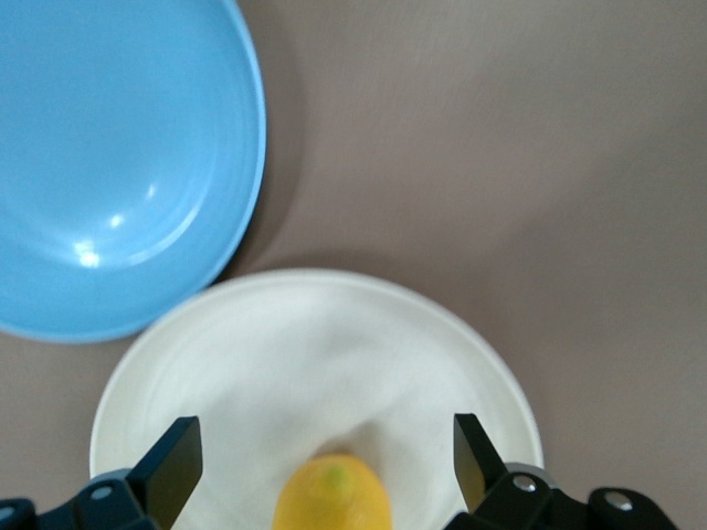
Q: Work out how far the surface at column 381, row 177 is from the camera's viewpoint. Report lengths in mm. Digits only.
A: 205
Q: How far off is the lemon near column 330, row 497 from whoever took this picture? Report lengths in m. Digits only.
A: 0.204
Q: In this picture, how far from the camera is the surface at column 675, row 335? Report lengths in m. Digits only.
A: 0.212
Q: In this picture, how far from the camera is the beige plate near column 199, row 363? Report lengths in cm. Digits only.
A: 22.3
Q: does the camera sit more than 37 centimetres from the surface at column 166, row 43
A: Nope
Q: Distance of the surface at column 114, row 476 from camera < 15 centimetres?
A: Yep
